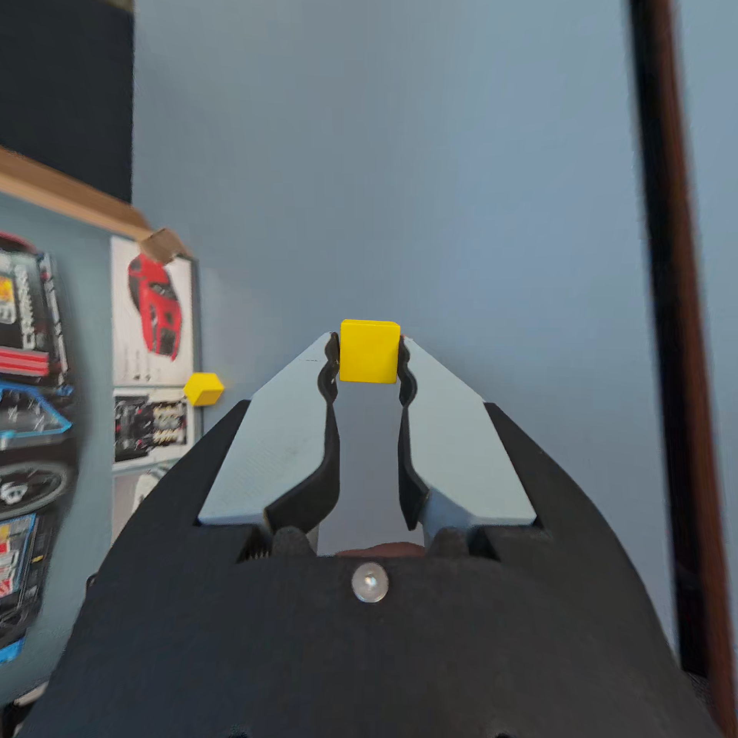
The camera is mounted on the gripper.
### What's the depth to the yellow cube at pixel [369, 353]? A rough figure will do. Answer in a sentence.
Relative to the camera, the yellow cube at pixel [369, 353] sits at a depth of 5 inches.

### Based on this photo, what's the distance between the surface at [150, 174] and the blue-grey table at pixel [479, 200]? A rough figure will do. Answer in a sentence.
Taking depth into account, the surface at [150, 174] and the blue-grey table at pixel [479, 200] are 19 inches apart.

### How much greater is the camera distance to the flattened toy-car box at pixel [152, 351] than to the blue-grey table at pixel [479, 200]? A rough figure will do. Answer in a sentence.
Compared with the blue-grey table at pixel [479, 200], the flattened toy-car box at pixel [152, 351] is farther from the lens by 4 inches.

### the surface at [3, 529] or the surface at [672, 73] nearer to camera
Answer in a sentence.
In the comparison between the surface at [3, 529] and the surface at [672, 73], the closer to the camera is the surface at [672, 73].

